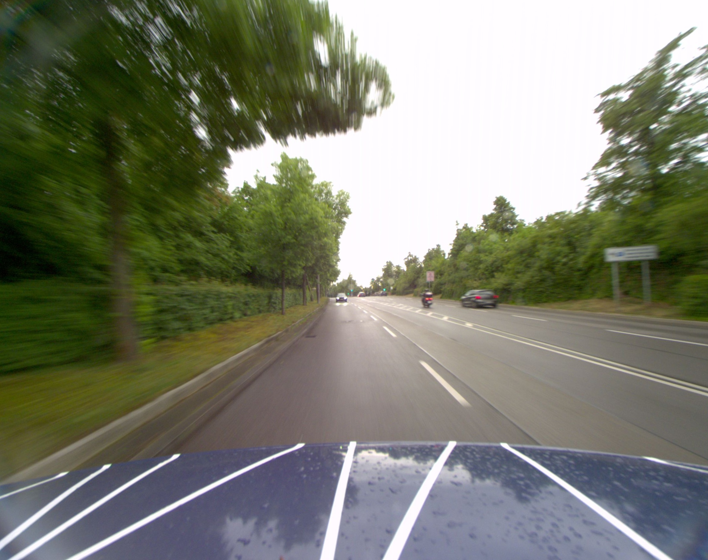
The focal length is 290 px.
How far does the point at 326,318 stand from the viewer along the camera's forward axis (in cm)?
1855

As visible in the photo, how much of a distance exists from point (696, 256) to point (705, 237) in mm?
782

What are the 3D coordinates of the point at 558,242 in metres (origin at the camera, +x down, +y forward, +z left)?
(-2.61, 20.95, -14.41)

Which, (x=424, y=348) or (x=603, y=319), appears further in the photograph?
(x=603, y=319)

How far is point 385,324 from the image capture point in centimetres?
1458

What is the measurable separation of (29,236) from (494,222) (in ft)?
204

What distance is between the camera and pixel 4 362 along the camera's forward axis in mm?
3314

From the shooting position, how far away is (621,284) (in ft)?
51.0

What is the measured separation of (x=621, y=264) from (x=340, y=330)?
1520cm

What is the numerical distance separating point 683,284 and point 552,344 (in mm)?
9627

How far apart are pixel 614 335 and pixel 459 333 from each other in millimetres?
4777

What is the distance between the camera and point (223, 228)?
19718mm

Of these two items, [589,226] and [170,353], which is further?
[589,226]

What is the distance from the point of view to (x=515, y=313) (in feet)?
59.6

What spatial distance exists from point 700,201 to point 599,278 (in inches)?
215

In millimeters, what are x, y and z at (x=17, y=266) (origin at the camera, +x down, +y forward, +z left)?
(-324, 7311, 8337)

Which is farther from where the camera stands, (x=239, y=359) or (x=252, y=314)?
(x=252, y=314)

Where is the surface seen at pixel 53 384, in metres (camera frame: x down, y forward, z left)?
(1.38, 3.81, 3.95)

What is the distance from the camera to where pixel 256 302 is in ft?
40.6

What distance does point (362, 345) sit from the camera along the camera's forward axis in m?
9.37

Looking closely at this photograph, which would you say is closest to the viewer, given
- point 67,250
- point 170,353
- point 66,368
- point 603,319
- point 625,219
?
point 66,368

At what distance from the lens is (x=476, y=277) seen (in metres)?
31.9

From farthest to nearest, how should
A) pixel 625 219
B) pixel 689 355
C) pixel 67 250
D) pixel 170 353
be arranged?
pixel 625 219 > pixel 67 250 > pixel 689 355 > pixel 170 353
